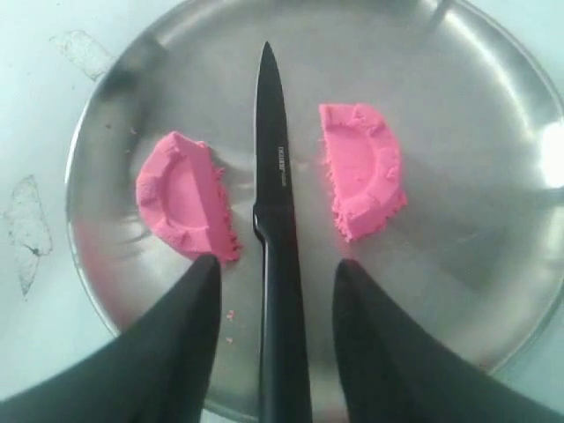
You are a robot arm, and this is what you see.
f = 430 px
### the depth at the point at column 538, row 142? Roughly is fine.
The point at column 538, row 142 has a depth from the camera of 23 centimeters.

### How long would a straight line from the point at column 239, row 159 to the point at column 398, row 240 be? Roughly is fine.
Taking depth into account, the point at column 239, row 159 and the point at column 398, row 240 are 10 centimeters apart.

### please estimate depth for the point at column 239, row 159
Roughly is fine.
The camera sees the point at column 239, row 159 at a depth of 25 centimeters.

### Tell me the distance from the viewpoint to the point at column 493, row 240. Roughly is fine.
The point at column 493, row 240 sits 21 centimeters from the camera.

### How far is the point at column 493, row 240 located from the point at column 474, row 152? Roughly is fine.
The point at column 474, row 152 lies at a distance from the point at column 493, row 240 of about 5 centimeters.

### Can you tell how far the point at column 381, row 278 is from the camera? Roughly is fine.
The distance between the lens and the point at column 381, row 278 is 21 centimeters.

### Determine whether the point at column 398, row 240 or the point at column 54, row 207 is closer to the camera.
From the camera's viewpoint, the closer of the point at column 398, row 240 and the point at column 54, row 207 is the point at column 398, row 240.

